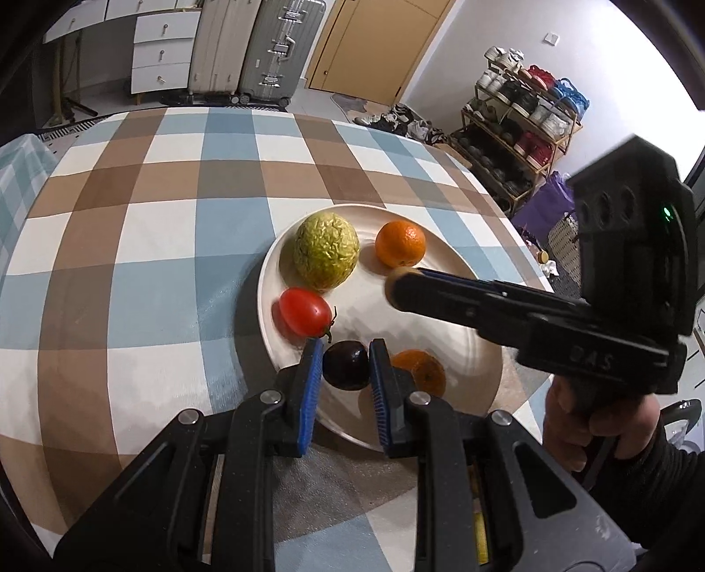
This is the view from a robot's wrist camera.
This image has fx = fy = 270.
Along the camera's viewing axis, point (332, 177) is thirty-three centimetres out.
The depth of point (238, 114) is thirty-six centimetres.
Point (502, 391) appears at a camera distance of twenty-three centimetres.
